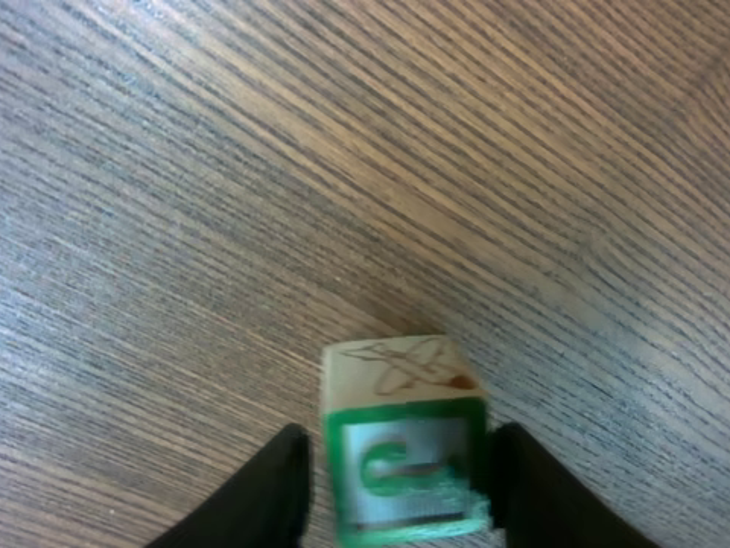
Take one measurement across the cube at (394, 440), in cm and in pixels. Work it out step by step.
Real size ≈ 2.9 cm
Endpoints: (325, 447), (486, 431)
Size in pixels = √((486 - 325)² + (447 - 431)²) = 162 px
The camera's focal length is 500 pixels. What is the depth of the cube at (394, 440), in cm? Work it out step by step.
Distance = focal length × real size / size in pixels = 500 × 2.9 / 162 = 9.0 cm
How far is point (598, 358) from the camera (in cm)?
12.5
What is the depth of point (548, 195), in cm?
11.3
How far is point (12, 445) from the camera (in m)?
0.11
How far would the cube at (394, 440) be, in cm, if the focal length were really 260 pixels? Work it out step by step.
Distance = focal length × real size / size in pixels = 260 × 2.9 / 162 = 4.7 cm
